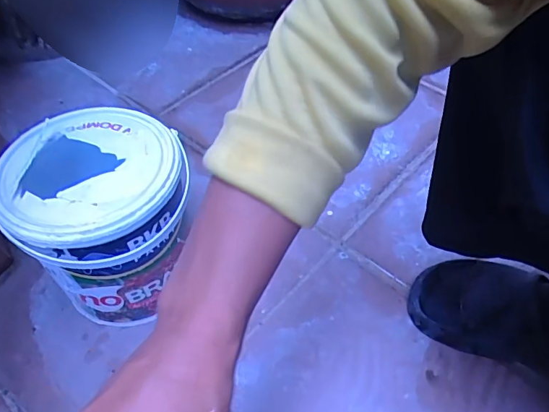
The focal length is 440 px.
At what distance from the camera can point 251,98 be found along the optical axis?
234mm

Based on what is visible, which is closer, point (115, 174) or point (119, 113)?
point (115, 174)

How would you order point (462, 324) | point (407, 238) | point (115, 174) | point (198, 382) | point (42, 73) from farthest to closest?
point (42, 73) > point (407, 238) > point (462, 324) > point (115, 174) > point (198, 382)

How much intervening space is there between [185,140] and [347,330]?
0.410 meters

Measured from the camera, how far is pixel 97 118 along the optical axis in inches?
19.19

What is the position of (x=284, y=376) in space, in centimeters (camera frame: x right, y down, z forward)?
(1.1, 19.4, 49.6)

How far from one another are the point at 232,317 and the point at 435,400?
0.356 metres

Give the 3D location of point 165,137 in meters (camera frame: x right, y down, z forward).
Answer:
(-0.115, -0.072, 0.471)

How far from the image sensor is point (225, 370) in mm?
218

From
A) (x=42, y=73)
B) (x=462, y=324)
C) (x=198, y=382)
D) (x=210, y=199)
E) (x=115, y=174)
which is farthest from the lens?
(x=42, y=73)

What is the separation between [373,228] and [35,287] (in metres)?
0.458

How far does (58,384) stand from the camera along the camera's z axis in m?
0.499

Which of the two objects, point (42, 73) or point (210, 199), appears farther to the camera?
point (42, 73)

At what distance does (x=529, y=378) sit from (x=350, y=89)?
436 mm

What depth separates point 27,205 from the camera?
0.414 m

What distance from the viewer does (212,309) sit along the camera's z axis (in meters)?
0.222

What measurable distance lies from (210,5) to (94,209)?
0.662 m

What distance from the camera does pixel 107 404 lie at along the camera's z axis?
20.3 centimetres

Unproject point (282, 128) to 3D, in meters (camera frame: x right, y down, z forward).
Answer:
(0.004, -0.039, 0.224)

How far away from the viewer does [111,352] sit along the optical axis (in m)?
0.519

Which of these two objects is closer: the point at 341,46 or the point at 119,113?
the point at 341,46

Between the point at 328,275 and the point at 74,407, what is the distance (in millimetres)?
328

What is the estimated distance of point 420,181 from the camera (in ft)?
2.217
